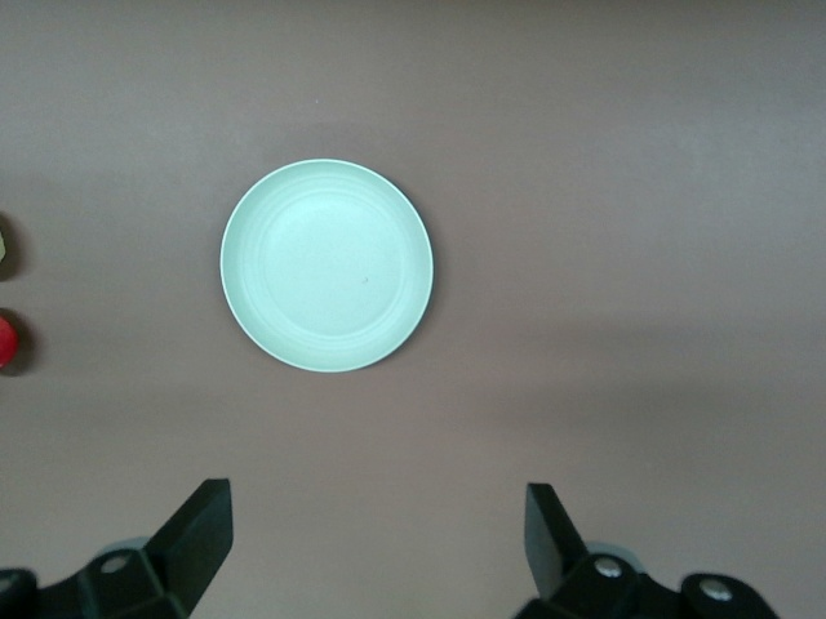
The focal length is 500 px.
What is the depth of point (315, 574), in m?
0.614
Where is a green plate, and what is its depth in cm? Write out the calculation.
Position in the image: (328, 257)
Opposite edges: (221, 266), (433, 266)
Span in the image = 433 - 221 = 212 px
Real span: about 22.6 cm
Distance from the camera = focal length * real span / span in the image = 500 * 22.6 / 212 = 53.3 cm
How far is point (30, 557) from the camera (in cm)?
61.8
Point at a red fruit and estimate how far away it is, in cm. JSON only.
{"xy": [9, 342], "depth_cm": 54.6}
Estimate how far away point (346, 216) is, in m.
0.536
